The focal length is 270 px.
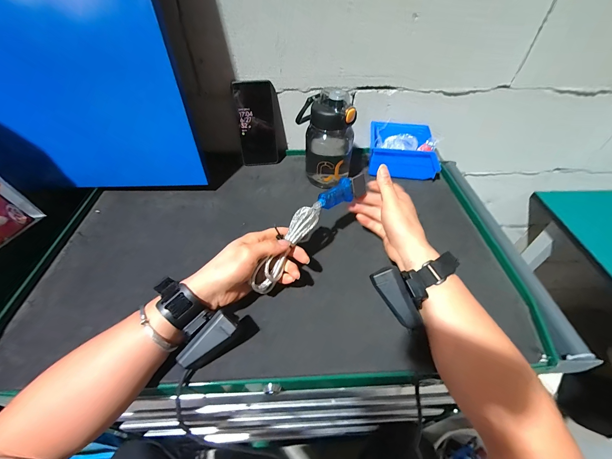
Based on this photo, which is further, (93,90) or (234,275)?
(93,90)

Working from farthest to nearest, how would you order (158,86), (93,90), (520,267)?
1. (158,86)
2. (93,90)
3. (520,267)

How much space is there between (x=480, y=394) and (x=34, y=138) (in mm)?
785

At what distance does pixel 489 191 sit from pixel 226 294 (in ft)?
2.51

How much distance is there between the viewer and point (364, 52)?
493 millimetres

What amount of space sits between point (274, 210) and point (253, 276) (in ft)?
0.64

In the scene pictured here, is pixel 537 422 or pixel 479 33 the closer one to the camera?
pixel 537 422

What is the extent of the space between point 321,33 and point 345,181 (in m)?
0.27

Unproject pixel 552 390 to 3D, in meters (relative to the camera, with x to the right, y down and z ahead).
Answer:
(0.923, 0.603, 1.028)

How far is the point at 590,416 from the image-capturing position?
1149 millimetres

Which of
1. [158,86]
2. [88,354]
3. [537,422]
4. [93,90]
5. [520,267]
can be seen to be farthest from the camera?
[158,86]

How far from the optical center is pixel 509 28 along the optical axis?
47.8 centimetres

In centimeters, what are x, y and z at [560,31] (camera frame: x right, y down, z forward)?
(48.1, -37.4, 51.8)

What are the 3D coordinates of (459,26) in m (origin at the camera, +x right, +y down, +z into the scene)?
(0.269, -0.354, 0.479)

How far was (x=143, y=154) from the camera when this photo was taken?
33.16 inches

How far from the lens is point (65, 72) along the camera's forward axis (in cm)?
51.1

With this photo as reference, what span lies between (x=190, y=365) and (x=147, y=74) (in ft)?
2.71

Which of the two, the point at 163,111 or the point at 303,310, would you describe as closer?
the point at 303,310

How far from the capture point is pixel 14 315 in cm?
37.0

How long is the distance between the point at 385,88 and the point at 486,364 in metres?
0.49

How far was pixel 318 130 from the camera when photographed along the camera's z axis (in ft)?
1.57

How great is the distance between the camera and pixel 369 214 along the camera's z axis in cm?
43.7

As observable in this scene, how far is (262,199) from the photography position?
523 millimetres
